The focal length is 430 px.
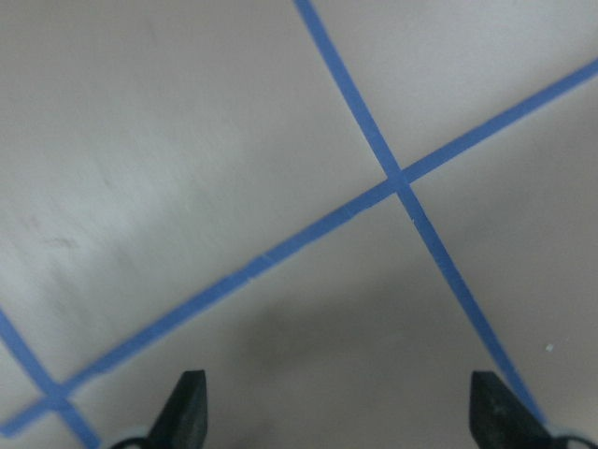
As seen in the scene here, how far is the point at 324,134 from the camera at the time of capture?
26.8cm

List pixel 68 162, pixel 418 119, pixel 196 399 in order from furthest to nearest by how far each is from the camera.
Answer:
pixel 418 119 > pixel 68 162 > pixel 196 399

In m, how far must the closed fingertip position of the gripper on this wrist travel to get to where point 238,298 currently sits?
0.116

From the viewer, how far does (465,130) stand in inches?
10.94

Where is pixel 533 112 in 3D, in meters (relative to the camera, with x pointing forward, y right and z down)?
(0.281, 0.151, -0.072)

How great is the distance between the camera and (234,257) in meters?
0.263

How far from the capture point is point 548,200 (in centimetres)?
28.5

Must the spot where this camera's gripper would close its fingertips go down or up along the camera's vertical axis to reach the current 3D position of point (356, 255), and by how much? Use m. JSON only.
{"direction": "up", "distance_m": 0.038}

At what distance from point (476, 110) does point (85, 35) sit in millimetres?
242

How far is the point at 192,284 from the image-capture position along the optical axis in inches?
10.26

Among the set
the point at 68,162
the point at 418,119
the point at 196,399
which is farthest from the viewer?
the point at 418,119

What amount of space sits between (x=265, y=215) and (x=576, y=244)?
20.9 cm

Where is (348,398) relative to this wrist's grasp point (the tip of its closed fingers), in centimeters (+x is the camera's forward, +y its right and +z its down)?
(11.3, 1.7, 5.2)

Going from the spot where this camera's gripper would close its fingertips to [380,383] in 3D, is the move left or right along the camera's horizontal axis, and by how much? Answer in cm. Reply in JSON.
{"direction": "right", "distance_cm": 3.8}

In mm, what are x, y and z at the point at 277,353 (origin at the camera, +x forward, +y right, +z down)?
(267, -16, 80)

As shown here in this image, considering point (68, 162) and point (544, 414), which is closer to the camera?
point (68, 162)

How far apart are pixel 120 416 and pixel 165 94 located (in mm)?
194

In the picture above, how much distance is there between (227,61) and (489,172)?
179 millimetres

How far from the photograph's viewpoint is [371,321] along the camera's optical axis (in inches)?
10.76

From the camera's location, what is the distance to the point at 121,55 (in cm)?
25.3

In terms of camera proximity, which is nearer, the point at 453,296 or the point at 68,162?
the point at 68,162

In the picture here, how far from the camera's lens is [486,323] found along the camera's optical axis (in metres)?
0.282

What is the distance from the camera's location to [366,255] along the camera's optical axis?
272 mm

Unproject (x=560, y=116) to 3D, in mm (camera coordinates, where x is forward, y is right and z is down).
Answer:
(284, 169, -71)

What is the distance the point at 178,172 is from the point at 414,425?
0.716ft

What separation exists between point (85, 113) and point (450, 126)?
8.78 inches
